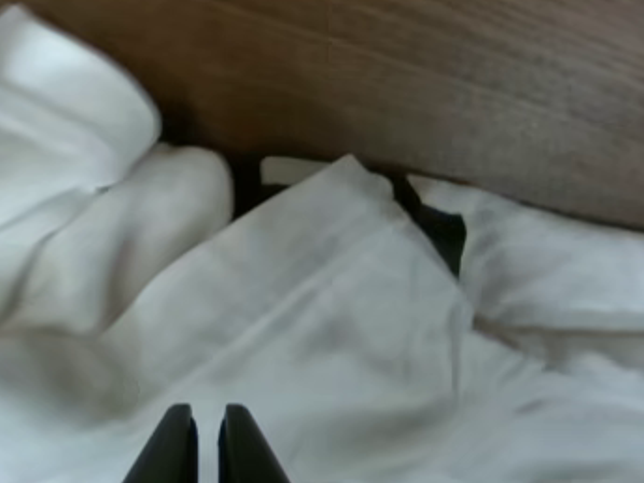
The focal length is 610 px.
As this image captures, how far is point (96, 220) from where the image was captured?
13.8 centimetres

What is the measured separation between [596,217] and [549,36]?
0.070 m

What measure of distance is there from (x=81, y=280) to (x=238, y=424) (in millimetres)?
71

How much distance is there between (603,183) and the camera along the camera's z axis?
0.226 meters

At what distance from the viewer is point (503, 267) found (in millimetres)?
211

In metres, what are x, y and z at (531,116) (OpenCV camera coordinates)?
(0.064, -0.039, 0.203)

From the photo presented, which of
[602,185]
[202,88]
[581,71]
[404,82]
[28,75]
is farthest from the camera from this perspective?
[602,185]

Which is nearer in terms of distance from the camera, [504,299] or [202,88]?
[202,88]

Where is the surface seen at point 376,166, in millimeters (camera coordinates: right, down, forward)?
(16, -23, 190)

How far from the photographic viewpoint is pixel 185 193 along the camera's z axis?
0.456 feet

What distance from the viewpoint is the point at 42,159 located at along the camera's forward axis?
0.413 feet

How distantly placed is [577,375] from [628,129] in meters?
0.084

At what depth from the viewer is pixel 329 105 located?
0.577 feet

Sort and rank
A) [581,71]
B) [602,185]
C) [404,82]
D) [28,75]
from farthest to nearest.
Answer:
[602,185]
[581,71]
[404,82]
[28,75]

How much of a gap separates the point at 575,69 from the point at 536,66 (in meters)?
0.014

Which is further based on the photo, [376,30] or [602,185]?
[602,185]

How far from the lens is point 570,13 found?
19.2 centimetres

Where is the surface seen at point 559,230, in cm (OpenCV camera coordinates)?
(7.8, -0.4, 22.1)

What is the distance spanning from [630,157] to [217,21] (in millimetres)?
150

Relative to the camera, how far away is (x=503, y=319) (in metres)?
0.215

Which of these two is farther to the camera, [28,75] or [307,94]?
[307,94]

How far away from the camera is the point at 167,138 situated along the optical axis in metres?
0.162

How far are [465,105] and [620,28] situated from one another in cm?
5.4
